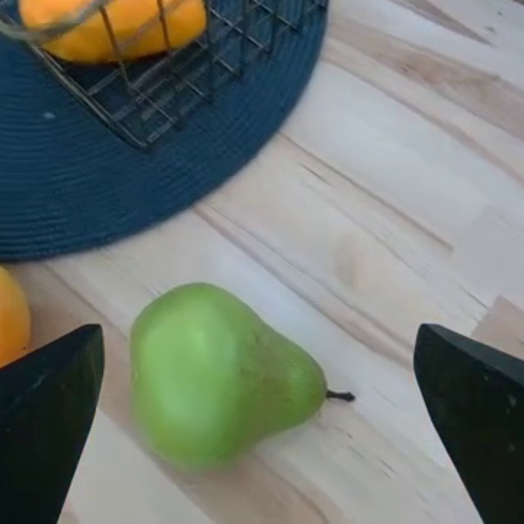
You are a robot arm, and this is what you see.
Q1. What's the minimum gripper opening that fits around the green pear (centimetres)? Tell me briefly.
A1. Looks like 6.7 cm.

